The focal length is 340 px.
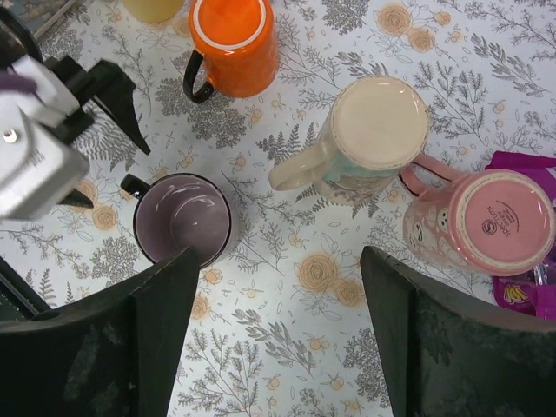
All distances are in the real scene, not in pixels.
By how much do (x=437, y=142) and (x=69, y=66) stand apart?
1.179 ft

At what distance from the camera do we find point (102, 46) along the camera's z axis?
0.412m

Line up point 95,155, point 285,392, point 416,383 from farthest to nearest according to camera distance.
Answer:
point 95,155 → point 285,392 → point 416,383

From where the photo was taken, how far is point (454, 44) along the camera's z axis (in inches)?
15.75

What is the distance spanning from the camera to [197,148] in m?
0.397

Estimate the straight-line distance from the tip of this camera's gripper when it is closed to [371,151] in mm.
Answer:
138

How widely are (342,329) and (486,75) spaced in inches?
13.32

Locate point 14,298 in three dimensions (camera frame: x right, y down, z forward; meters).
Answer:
(-0.307, 0.099, 0.386)

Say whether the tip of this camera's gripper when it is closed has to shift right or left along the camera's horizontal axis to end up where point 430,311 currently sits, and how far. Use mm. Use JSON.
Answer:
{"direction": "right", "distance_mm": 38}

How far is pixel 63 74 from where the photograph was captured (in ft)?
0.618

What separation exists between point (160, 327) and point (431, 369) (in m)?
0.077

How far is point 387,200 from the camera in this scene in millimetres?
384

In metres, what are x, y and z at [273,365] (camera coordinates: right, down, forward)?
(-0.009, 0.167, 0.370)

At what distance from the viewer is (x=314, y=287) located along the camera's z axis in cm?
37.7

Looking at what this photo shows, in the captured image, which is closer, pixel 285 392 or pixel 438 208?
pixel 438 208

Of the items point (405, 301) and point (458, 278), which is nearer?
point (405, 301)

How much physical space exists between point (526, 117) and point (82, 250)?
0.534m

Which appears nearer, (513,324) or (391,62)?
(513,324)

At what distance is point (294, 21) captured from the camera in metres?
0.409

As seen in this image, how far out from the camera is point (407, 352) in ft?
0.317

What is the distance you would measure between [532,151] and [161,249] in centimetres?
42.1

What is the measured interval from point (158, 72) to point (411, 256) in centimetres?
36.6

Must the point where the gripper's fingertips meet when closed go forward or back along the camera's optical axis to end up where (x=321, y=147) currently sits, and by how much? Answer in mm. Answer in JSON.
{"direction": "forward", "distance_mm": 134}

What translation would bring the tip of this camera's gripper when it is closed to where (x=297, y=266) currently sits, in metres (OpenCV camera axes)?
(0.020, 0.041, 0.231)

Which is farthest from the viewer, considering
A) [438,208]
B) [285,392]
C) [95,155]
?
[95,155]

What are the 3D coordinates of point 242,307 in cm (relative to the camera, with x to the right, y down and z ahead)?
(-4.3, 10.5, 37.7)

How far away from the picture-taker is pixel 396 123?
252 millimetres
